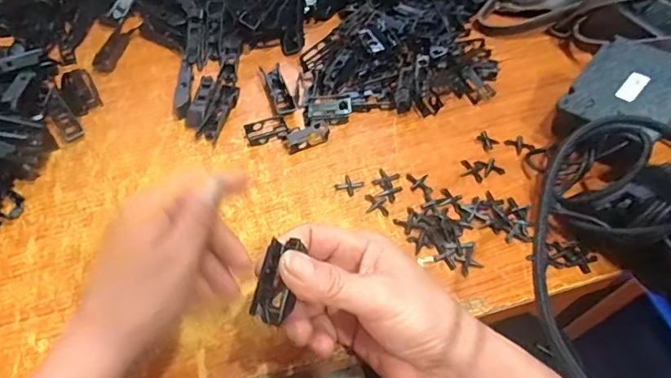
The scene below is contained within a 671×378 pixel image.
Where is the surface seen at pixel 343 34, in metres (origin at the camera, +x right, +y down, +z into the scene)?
(0.005, -0.154, 0.502)

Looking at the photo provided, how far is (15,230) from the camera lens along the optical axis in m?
0.359

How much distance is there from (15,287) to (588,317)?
2.145ft

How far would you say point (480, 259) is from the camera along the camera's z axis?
0.384 m

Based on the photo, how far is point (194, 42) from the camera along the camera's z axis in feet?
1.596

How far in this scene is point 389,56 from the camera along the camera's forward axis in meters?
0.481

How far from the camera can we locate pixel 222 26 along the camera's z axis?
0.498 meters

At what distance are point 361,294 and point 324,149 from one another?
20.0cm

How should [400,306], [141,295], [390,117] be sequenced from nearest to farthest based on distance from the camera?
1. [141,295]
2. [400,306]
3. [390,117]

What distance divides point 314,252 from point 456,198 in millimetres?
161

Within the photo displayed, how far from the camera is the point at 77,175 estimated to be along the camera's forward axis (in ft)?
1.304

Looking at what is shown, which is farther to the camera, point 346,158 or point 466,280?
point 346,158

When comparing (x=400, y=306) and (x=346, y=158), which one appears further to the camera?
(x=346, y=158)

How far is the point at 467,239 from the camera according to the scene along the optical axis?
15.47 inches

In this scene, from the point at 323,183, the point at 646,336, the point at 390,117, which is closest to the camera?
the point at 323,183

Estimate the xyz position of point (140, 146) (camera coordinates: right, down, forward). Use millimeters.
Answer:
(-177, -39, 422)

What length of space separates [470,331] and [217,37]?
0.377 m

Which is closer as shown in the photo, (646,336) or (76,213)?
(76,213)

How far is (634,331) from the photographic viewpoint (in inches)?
27.46

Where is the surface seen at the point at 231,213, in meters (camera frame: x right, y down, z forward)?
(-0.086, 0.020, 0.388)

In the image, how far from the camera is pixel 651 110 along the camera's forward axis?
0.414 metres

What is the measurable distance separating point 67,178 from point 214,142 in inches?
5.18

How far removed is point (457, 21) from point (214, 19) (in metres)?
0.249
